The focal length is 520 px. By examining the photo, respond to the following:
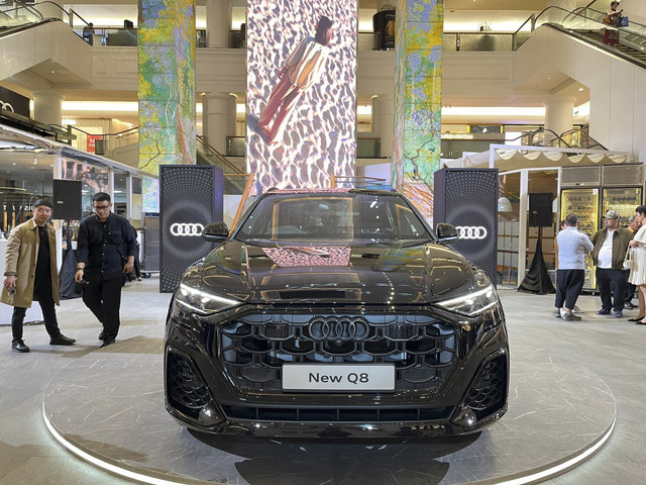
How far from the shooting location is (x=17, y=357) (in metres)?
4.47

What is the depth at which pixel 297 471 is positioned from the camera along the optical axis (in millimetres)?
2371

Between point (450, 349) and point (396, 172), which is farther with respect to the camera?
point (396, 172)

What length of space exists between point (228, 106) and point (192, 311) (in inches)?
797

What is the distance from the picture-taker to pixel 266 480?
7.50 feet

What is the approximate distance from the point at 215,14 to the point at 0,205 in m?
15.1

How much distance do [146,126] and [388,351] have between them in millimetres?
12910

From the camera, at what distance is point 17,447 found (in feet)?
8.73

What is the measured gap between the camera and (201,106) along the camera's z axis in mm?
24250

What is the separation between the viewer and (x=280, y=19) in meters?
13.2

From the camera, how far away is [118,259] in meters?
4.80

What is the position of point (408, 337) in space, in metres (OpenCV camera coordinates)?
(0.33, 0.37, 2.02)

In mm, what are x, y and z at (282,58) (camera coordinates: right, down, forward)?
(-1032, -4651, 13195)

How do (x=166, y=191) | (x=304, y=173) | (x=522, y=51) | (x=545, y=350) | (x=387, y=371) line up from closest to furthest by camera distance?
(x=387, y=371), (x=545, y=350), (x=166, y=191), (x=304, y=173), (x=522, y=51)

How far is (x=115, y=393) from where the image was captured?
3379 mm

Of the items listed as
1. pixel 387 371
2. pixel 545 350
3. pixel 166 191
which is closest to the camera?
pixel 387 371

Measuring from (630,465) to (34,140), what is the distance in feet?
24.8

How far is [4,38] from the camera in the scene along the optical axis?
1570 centimetres

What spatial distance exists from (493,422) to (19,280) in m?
4.24

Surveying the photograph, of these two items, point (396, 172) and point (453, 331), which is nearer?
point (453, 331)

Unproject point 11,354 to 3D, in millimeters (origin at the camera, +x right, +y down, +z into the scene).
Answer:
(-2721, 974, 4566)

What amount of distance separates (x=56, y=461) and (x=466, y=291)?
209cm

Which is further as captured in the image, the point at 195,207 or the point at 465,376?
the point at 195,207
